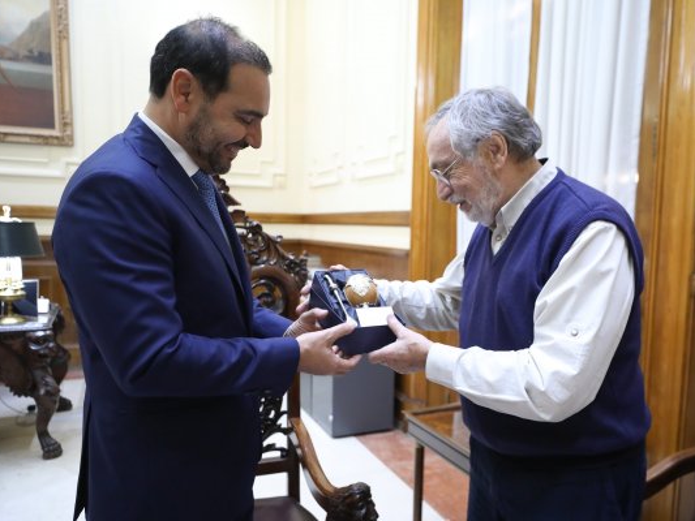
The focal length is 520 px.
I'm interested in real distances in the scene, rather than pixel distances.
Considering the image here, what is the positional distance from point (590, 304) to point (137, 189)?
0.83 m

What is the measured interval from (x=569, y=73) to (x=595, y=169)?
0.46 meters

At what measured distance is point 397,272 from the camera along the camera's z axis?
11.3 ft

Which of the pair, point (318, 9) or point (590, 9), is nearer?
point (590, 9)

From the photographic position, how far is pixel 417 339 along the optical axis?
1.17 meters

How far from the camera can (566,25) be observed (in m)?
2.24

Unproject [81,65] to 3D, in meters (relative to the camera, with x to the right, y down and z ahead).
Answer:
(-2.37, -1.74, 4.61)

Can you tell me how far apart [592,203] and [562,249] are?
0.38 ft

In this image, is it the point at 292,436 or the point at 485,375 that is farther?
the point at 292,436

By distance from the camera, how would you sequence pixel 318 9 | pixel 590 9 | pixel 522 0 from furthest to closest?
1. pixel 318 9
2. pixel 522 0
3. pixel 590 9

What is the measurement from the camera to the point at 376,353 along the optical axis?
1181 mm

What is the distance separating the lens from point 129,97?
4765mm

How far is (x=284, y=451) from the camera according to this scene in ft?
5.29

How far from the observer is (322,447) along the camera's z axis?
3.10 meters

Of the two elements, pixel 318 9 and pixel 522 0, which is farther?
pixel 318 9

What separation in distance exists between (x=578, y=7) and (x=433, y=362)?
1815mm

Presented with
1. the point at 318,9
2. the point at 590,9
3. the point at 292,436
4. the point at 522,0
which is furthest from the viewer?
the point at 318,9

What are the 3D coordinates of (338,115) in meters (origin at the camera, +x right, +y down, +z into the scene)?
(-0.08, -1.23, 4.41)

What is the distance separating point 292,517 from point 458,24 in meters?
2.66

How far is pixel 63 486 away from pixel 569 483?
2.57m

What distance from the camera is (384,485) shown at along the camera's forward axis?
2686 mm

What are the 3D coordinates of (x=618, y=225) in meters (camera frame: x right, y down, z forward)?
(0.53, -0.07, 1.03)

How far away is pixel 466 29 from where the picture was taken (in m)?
2.91
